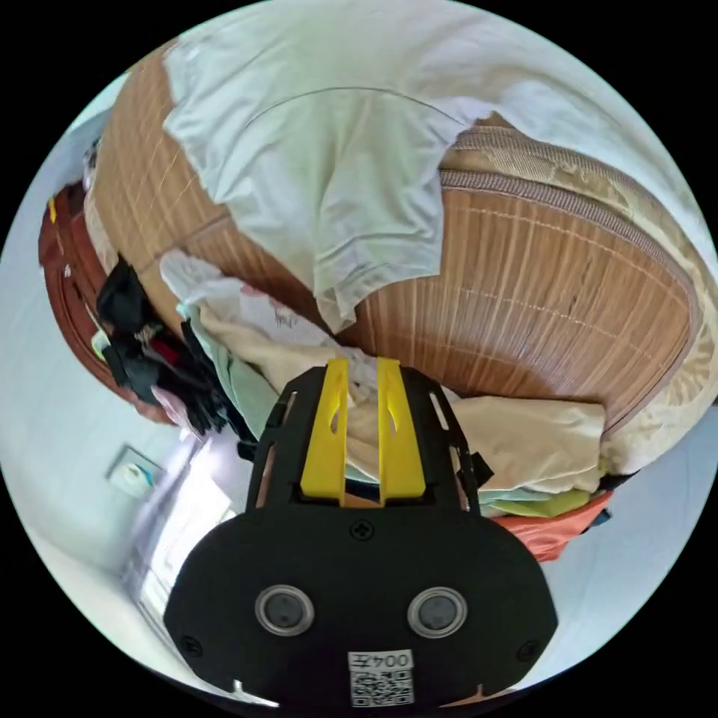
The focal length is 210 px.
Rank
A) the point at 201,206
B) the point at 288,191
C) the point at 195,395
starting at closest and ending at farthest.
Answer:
the point at 288,191, the point at 201,206, the point at 195,395

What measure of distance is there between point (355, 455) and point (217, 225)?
40.1 centimetres

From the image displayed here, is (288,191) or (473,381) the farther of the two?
(473,381)

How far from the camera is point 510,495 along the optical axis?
0.737ft

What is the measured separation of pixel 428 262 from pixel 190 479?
2770mm

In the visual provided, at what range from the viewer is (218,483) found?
1645 mm

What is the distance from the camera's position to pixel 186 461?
5.371 feet

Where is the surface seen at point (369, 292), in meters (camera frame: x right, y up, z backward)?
(0.007, 0.078, -0.218)

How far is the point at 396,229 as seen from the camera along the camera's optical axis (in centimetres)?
15.5

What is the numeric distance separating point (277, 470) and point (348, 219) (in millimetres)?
183

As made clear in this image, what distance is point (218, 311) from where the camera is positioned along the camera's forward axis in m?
0.292

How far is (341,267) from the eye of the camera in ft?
0.595

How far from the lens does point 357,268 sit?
0.193m

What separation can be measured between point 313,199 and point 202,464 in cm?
259.4

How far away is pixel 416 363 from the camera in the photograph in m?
0.286

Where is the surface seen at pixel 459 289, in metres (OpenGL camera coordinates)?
(0.092, 0.074, -0.183)

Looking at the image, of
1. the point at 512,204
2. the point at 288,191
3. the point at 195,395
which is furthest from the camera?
the point at 195,395

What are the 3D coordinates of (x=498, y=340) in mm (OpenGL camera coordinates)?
(145, 27, -199)

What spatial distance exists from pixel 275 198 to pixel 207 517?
8.729ft

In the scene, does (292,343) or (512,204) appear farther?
(292,343)

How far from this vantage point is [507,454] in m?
0.225

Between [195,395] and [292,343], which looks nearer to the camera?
[292,343]

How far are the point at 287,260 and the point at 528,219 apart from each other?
0.829 ft
